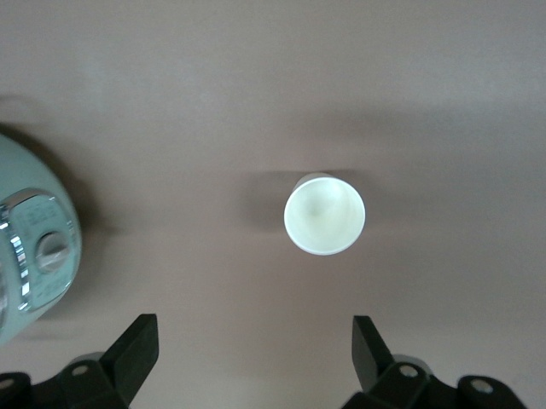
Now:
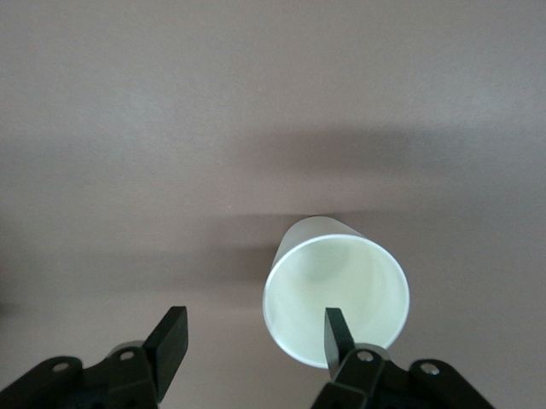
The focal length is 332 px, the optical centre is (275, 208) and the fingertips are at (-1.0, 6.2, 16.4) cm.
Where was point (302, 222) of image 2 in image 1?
[307, 176]
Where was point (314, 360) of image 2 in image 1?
[312, 249]
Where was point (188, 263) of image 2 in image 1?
[232, 203]
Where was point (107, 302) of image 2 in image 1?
[178, 230]
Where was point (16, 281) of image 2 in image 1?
[121, 212]
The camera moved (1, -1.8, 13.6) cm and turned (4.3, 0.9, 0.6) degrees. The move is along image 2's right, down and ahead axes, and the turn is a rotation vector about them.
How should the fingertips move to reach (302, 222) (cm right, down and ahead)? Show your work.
Match in image 1: (307, 176)
Lens distortion: small
With the camera's turn undone = (307, 176) rotated by (-4.3, -0.9, -0.6) degrees = (301, 201)
Parallax in y = 201 - 222 = -21 px
Pixels from centre = 201 - 208 = -7 px
Depth = (focal length * move down - pixels from centre * move ahead) / parallax = (332 * (-1.8) - (-7) * 13.6) / (-21) = (-597.6 - (-95.2)) / (-21) = -502.4 / (-21) = 23.9 cm
Right of the camera = (x - centre x) * depth / focal length = (302 - 275) * 23.9 / 332 = 1.9 cm
Down from the camera = (y - centre y) * depth / focal length = (222 - 208) * 23.9 / 332 = 1.0 cm
Offset = (right, down, depth) - fingertips = (1.9, 1.0, 23.9) - (-1.0, 6.2, 16.4) = (2.9, -5.2, 7.5) cm
Between the fingers? no
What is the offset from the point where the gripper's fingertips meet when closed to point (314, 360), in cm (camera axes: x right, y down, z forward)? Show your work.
Match in image 1: (312, 249)
Lens distortion: small
With the camera's turn undone = (312, 249) rotated by (-4.3, -0.9, -0.6) degrees = (308, 274)
Parallax in y = 274 - 360 = -86 px
Pixels from centre = 274 - 208 = 66 px
Depth = (focal length * move down - pixels from centre * move ahead) / parallax = (332 * (-1.8) - 66 * 13.6) / (-86) = (-597.6 - 897.6) / (-86) = -1495.2 / (-86) = 17.4 cm
Right of the camera = (x - centre x) * depth / focal length = (314 - 275) * 17.4 / 332 = 2.0 cm
Down from the camera = (y - centre y) * depth / focal length = (360 - 208) * 17.4 / 332 = 8.0 cm
Offset = (right, down, depth) - fingertips = (2.0, 8.0, 17.4) - (-1.0, 6.2, 16.4) = (3.0, 1.8, 1.0) cm
Between the fingers? no
